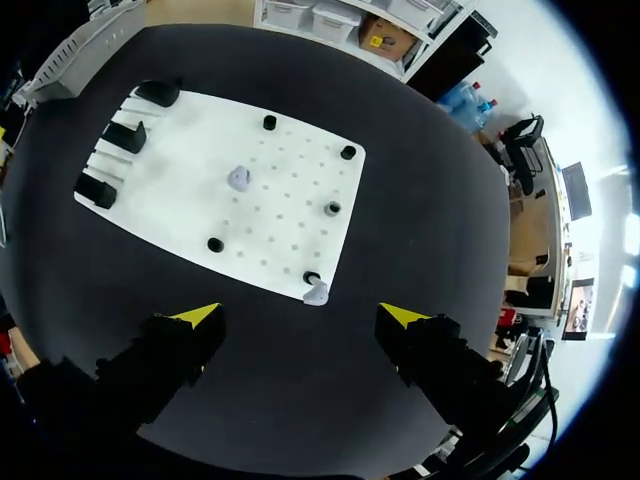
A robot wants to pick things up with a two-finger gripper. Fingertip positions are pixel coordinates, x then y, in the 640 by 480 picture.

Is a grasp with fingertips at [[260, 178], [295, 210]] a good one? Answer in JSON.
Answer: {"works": false, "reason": "finger_hits_object"}

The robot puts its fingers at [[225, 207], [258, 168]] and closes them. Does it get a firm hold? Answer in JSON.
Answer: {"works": true}

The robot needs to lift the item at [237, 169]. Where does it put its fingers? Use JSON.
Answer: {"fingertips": [[217, 194], [261, 183]]}

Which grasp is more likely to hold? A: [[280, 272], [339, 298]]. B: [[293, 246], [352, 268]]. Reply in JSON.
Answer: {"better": "A", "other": "misses"}

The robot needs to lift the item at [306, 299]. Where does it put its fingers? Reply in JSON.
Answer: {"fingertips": [[288, 278], [332, 293]]}

